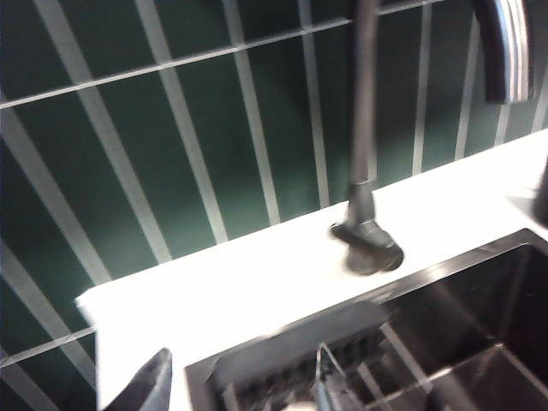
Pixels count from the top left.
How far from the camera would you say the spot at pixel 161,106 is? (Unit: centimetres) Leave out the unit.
40.7

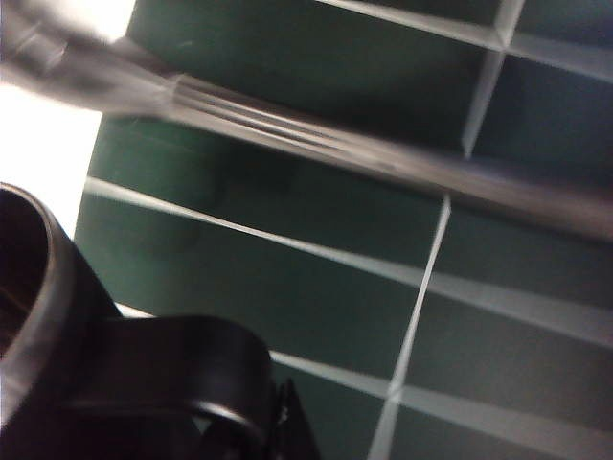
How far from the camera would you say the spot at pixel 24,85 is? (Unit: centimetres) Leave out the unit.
20.6

